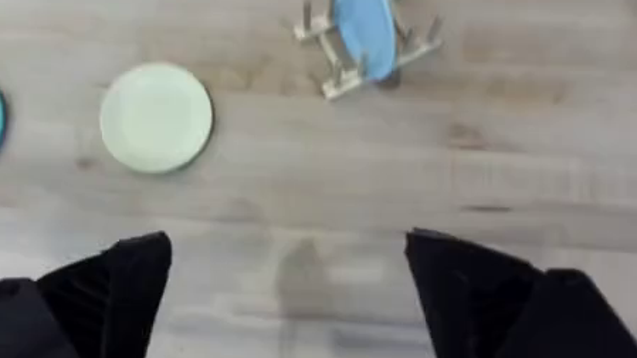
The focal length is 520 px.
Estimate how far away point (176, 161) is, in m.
0.526
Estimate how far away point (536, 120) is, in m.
0.515
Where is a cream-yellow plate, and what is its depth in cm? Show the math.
Position in the image: (156, 105)
Edge pixels: (101, 117), (212, 117)
Size in the image = 212 − 101 = 111 px
Actual size ≈ 11.5 cm
Distance from the camera = focal length × actual size / size in the image = 520 × 11.5 / 111 = 53.9 cm
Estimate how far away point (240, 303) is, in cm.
50.9
